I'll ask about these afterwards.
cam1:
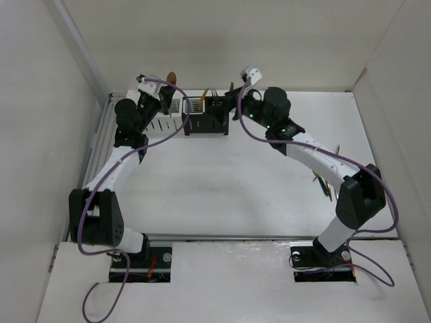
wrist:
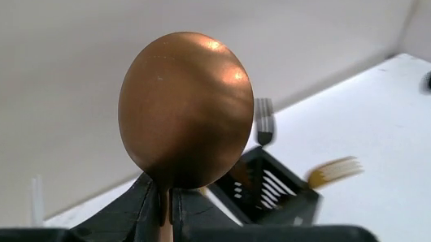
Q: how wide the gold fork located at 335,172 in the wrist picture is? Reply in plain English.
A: The width across the gold fork located at 335,172 in the wrist picture works out to 2.1 cm.
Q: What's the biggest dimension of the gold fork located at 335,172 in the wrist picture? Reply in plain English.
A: The longest measurement of the gold fork located at 335,172 in the wrist picture is around 5.5 cm.
